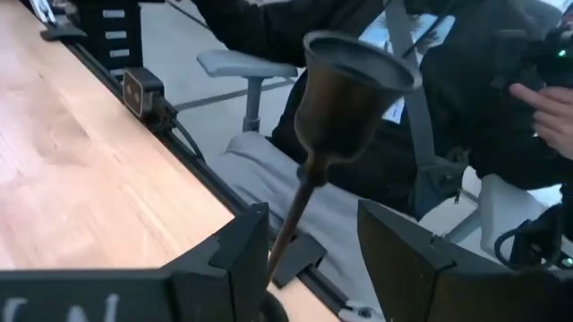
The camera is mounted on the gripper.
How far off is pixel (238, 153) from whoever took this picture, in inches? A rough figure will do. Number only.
25
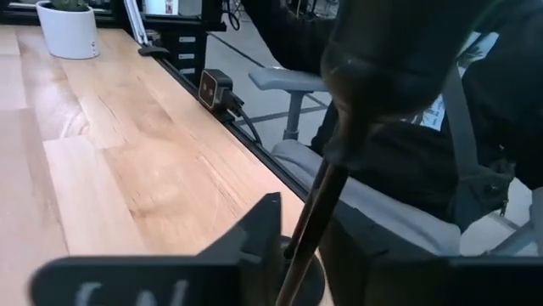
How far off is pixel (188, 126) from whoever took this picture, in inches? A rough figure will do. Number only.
14
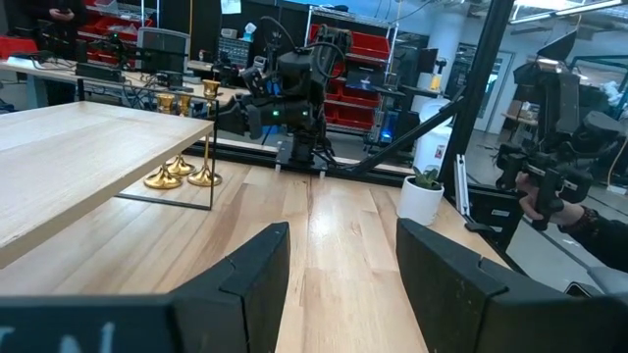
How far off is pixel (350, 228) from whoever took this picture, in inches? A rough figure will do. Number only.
22
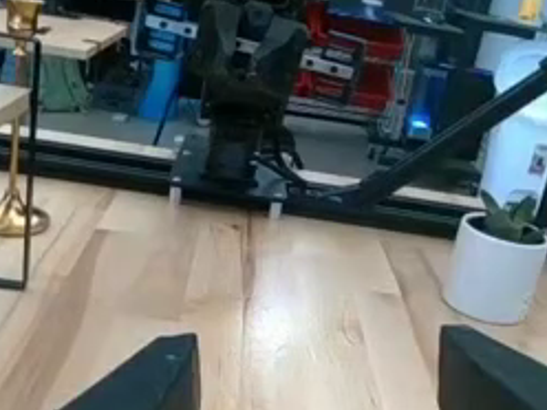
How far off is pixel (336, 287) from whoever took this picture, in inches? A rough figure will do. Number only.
24
